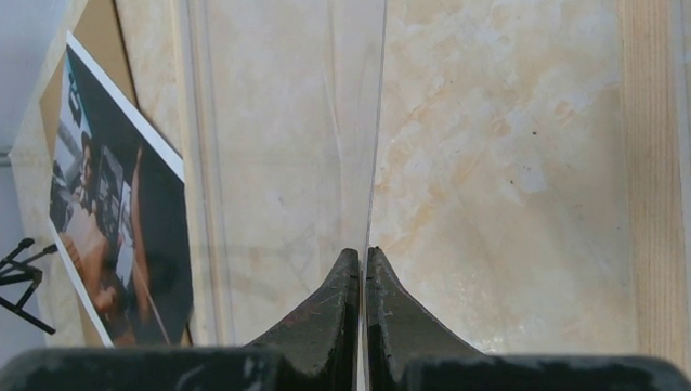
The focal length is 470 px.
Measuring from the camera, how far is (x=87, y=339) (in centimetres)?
63.9

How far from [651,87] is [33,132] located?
0.87m

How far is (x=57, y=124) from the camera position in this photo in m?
0.66

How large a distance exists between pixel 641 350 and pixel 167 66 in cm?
41.8

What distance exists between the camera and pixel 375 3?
25.5 centimetres

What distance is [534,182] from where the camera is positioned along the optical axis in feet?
0.65

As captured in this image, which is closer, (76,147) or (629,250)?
(629,250)

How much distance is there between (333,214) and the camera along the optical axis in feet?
0.95

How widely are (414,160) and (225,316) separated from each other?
0.23 m

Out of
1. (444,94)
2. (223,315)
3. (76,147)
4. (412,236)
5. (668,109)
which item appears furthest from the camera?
(76,147)

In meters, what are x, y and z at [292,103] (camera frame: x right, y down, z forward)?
(-0.034, -0.060, 0.308)

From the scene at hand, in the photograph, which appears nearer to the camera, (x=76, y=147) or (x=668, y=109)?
(x=668, y=109)

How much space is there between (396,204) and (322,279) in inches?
3.23

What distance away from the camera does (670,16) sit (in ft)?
0.50

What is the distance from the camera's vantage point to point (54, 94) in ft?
2.17

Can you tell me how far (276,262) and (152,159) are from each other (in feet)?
0.67

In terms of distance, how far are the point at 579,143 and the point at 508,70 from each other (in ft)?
0.15

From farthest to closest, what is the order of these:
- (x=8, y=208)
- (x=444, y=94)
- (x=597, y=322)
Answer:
(x=8, y=208) → (x=444, y=94) → (x=597, y=322)

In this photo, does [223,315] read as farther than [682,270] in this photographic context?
Yes

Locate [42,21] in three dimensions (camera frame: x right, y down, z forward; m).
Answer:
(-0.415, -0.240, 0.665)

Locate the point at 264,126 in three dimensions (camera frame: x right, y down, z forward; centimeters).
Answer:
(-5.6, -4.8, 33.2)

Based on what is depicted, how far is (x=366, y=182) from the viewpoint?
26.9 centimetres

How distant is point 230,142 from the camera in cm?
36.5
